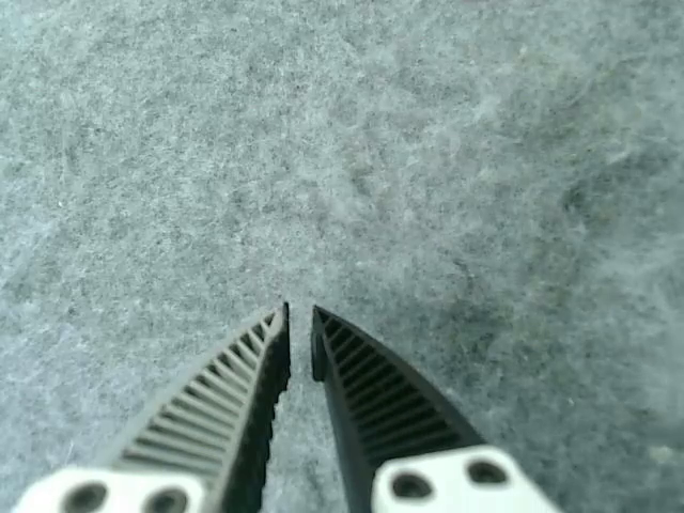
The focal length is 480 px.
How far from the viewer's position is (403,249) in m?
0.15

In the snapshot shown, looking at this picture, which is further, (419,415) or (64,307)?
(64,307)

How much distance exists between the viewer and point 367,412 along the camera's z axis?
3.75 inches

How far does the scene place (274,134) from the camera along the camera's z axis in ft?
0.52

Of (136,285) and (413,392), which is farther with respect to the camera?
(136,285)

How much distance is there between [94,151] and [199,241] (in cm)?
5.2

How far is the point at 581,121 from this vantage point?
14.7cm

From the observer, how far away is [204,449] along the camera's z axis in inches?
3.15

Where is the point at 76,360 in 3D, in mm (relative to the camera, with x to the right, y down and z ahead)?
(-84, 31, 154)

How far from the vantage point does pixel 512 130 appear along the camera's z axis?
0.15 m

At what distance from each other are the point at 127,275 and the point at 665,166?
0.551ft

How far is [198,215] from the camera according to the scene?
157 millimetres

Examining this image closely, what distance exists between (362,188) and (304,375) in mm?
60

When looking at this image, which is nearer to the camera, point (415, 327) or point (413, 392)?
point (413, 392)

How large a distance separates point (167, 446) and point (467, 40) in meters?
0.15

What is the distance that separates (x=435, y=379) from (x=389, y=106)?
0.284ft

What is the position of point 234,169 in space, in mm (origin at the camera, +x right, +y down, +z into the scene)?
(-35, -30, 158)

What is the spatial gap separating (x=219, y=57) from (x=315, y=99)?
0.127 feet

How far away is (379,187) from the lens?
0.495 ft

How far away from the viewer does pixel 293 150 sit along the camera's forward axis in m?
0.16

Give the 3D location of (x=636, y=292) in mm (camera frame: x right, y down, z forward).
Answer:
(83, 9, 136)
